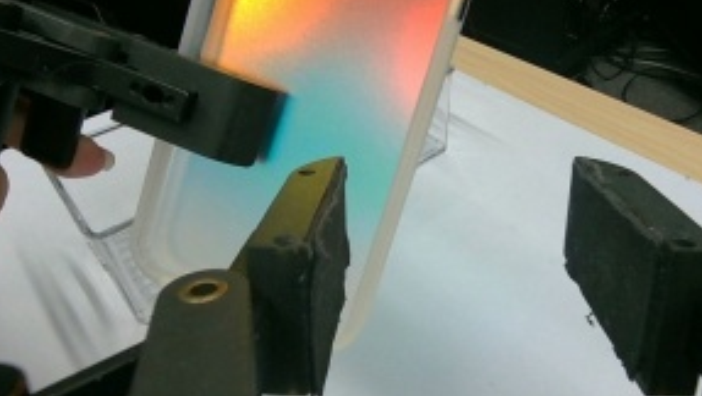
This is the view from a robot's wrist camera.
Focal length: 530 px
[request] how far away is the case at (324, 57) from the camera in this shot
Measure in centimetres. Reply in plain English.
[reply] In camera coordinates, the case at (324, 57) has a depth of 14.7 cm.
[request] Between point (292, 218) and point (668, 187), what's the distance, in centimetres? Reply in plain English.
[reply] distance from point (292, 218) to point (668, 187) is roughly 37.9 cm
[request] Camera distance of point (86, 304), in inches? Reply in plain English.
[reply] The distance between the lens and point (86, 304) is 13.3 in.
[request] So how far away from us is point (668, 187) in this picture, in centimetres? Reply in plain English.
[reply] Seen from the camera, point (668, 187) lies at a depth of 36.9 cm.
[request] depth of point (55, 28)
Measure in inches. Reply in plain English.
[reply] Point (55, 28) appears at a camera distance of 5.5 in.
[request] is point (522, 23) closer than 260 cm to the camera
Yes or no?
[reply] Yes.
